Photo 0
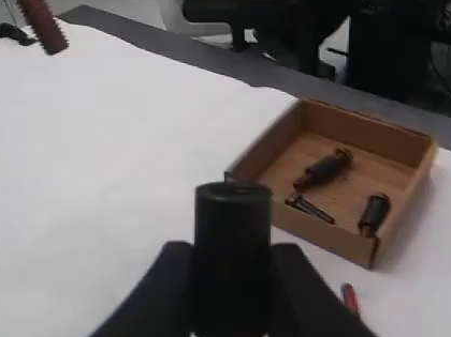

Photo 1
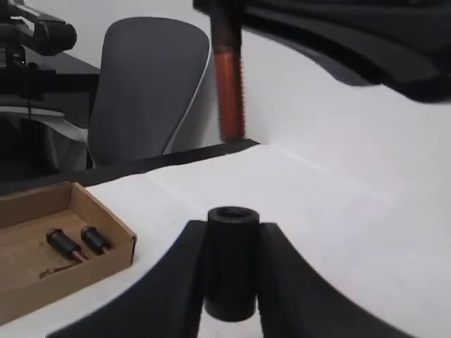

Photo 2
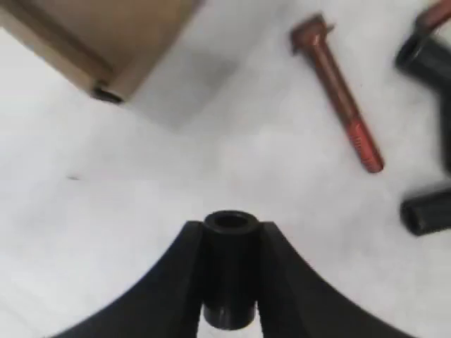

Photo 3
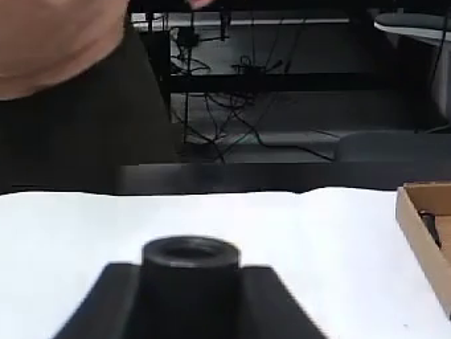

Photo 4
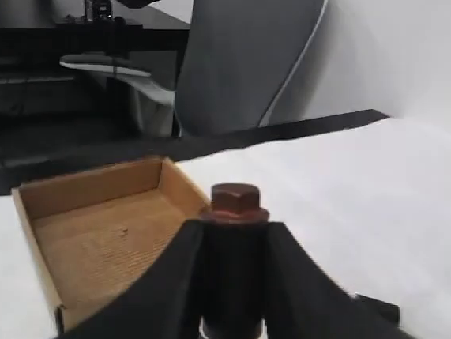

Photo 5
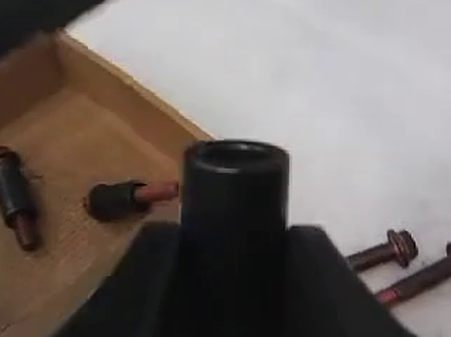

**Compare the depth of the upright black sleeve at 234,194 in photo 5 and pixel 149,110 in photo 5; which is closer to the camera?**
Between the upright black sleeve at 234,194 in photo 5 and pixel 149,110 in photo 5, the lens is nearest to the upright black sleeve at 234,194 in photo 5.

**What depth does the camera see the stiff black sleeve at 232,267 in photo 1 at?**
The stiff black sleeve at 232,267 in photo 1 sits 10.7 centimetres from the camera.

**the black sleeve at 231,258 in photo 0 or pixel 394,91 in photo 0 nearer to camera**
Between the black sleeve at 231,258 in photo 0 and pixel 394,91 in photo 0, the one more in the foreground is the black sleeve at 231,258 in photo 0.

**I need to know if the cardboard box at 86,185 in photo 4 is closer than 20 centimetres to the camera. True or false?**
false

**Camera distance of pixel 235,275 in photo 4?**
The scene depth at pixel 235,275 in photo 4 is 10.3 centimetres.

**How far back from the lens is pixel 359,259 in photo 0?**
Seen from the camera, pixel 359,259 in photo 0 lies at a depth of 45.1 centimetres.

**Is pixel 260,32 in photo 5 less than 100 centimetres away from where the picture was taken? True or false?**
true

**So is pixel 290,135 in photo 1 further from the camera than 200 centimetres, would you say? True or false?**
false

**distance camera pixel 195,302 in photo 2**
Along the camera's viewing axis, pixel 195,302 in photo 2 is 9.6 centimetres out.

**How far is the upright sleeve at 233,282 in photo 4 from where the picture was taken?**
The camera sees the upright sleeve at 233,282 in photo 4 at a depth of 10.3 centimetres.

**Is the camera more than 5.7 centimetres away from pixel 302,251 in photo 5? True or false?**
true

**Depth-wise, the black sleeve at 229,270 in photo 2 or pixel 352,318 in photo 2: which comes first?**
Between the black sleeve at 229,270 in photo 2 and pixel 352,318 in photo 2, the one closer to the camera is pixel 352,318 in photo 2.

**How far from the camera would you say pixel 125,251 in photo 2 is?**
The camera sees pixel 125,251 in photo 2 at a depth of 18.5 centimetres.

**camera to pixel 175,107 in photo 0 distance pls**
The estimated depth of pixel 175,107 in photo 0 from the camera is 66.3 centimetres.

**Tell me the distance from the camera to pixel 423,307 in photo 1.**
The camera sees pixel 423,307 in photo 1 at a depth of 43.4 centimetres.

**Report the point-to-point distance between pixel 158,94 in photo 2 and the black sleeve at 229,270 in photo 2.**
The actual distance between pixel 158,94 in photo 2 and the black sleeve at 229,270 in photo 2 is close to 10.4 centimetres.

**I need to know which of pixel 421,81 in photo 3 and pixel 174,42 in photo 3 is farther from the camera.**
Of the pair pixel 421,81 in photo 3 and pixel 174,42 in photo 3, the one farther out is pixel 174,42 in photo 3.

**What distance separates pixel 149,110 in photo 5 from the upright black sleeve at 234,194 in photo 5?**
The real-world distance between pixel 149,110 in photo 5 and the upright black sleeve at 234,194 in photo 5 is approximately 31.4 centimetres.

